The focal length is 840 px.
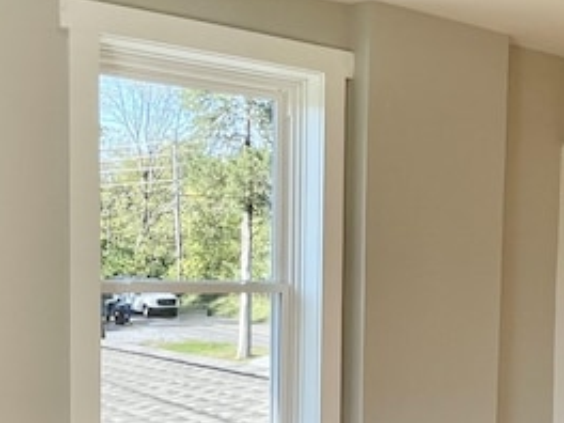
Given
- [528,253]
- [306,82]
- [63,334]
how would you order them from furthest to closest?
[528,253]
[306,82]
[63,334]

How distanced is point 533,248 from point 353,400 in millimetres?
1349

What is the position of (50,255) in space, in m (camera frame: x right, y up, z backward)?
(-0.76, -0.15, -2.79)

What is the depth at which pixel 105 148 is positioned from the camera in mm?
3023

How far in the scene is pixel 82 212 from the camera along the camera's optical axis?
2840 mm

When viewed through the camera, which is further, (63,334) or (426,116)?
(426,116)

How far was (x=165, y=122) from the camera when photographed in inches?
124

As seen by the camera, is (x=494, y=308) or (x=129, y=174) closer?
(x=129, y=174)

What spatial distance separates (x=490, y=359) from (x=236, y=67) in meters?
1.68

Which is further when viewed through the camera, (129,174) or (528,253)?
(528,253)

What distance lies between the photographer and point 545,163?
414 centimetres

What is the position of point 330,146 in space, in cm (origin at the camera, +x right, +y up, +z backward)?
(19, 25, -334)

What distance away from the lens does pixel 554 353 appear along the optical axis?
410 cm

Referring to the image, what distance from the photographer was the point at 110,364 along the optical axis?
298 cm

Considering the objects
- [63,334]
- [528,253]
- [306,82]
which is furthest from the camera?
[528,253]

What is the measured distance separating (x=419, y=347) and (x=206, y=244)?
100cm

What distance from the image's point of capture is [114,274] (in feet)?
9.86

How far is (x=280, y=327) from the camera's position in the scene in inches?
132

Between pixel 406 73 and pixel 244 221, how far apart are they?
90cm

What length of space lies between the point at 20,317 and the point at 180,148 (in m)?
0.87

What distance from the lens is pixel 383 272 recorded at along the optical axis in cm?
337

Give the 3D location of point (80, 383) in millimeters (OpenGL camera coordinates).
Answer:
(-677, -579, -2793)

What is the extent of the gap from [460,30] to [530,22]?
0.96 feet
